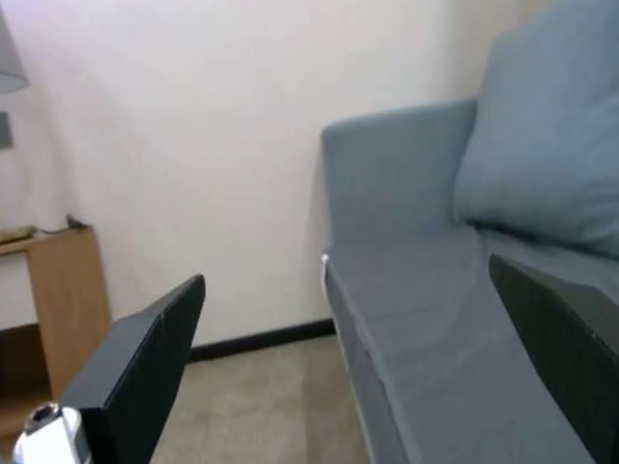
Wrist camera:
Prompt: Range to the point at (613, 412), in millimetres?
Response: Roughly 76 mm from the viewpoint.

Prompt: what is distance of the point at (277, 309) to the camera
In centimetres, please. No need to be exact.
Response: Approximately 133 cm.

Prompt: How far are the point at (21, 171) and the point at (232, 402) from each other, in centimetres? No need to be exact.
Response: That's roughly 94 cm.

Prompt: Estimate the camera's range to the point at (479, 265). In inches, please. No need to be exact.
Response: It's roughly 25 in from the lens.

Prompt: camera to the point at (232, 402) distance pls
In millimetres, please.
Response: That's 1058 mm.

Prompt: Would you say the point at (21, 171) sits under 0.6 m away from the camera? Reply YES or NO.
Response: NO.

